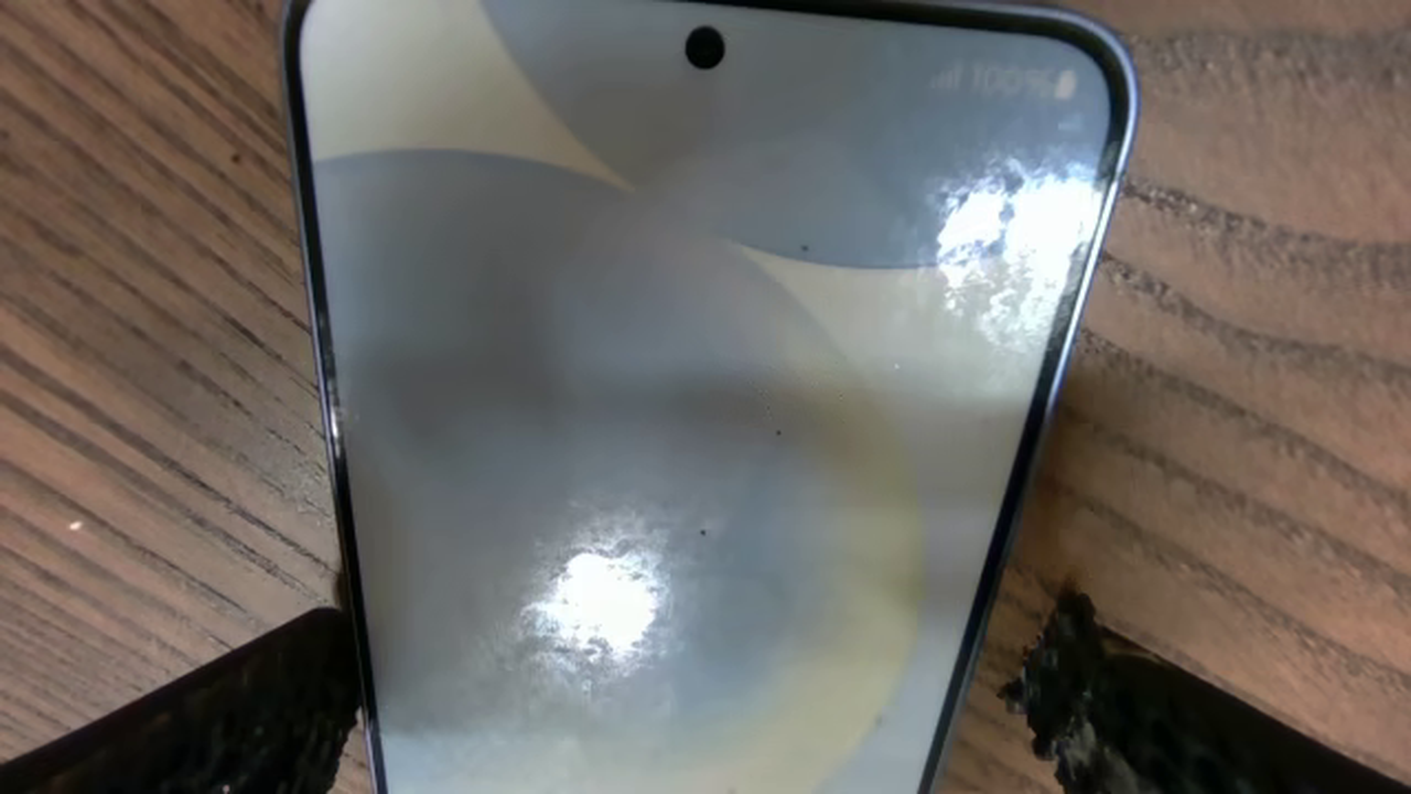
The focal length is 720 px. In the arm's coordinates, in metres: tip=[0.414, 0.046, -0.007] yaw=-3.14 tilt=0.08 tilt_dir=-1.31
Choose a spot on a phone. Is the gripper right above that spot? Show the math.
Phone: pixel (702, 228)
Spot straight below the gripper: (700, 651)
Offset right in the image ≈ -0.001 m
Offset up in the image ≈ 0.056 m
Image right, in the arm's axes = (cos(yaw), sin(yaw)) = (cos(-3.14), sin(-3.14)) = (-1.000, -0.002)
Image up, in the arm's axes = (-sin(yaw), cos(yaw)) = (0.002, -1.000)
Move = offset right × image right + offset up × image up = -0.001 × (-1.000, -0.002) + 0.056 × (0.002, -1.000) = (0.001, -0.056) m
New position = tip + move = (0.414, 0.046) + (0.001, -0.056) = (0.415, -0.010) m
Length of the move = √(0.001² + (-0.056)²) = 0.056 m
Lined up (within 0.02 m)? 0.056 ≥ 0.02, so no
